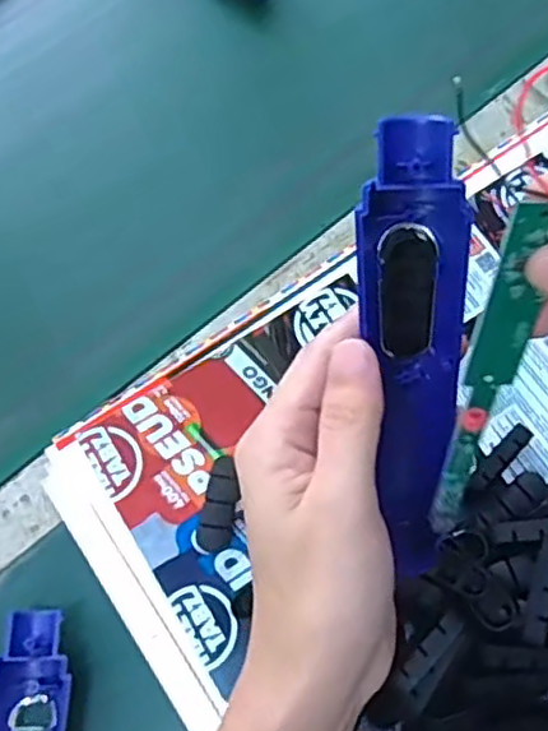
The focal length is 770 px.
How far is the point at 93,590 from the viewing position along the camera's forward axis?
1.349 ft

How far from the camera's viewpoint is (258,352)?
1.415 feet

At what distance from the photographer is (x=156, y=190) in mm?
561

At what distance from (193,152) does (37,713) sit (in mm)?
368

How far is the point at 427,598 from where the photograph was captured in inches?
13.32

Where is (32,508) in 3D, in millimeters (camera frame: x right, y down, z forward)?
(-129, 76, 434)

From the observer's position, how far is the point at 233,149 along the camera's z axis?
22.12 inches

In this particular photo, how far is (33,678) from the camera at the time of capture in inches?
15.54

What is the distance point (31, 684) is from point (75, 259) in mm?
277

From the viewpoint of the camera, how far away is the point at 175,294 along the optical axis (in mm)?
566

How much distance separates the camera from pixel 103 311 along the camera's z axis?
0.552 m

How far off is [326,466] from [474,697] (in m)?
0.152

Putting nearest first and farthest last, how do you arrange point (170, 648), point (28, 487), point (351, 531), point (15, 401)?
point (351, 531) → point (170, 648) → point (28, 487) → point (15, 401)

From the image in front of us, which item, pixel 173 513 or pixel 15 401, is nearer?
pixel 173 513

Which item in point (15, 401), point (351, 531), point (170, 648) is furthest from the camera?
point (15, 401)

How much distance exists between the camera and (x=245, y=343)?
43.4cm

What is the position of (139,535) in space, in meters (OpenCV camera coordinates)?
(-0.068, 0.086, 0.405)

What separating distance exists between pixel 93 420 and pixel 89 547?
6.6 cm

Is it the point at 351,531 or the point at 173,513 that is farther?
the point at 173,513

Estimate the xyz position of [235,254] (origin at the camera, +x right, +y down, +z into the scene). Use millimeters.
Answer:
(-28, -82, 568)

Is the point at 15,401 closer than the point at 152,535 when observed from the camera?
No

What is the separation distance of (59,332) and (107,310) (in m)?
0.036
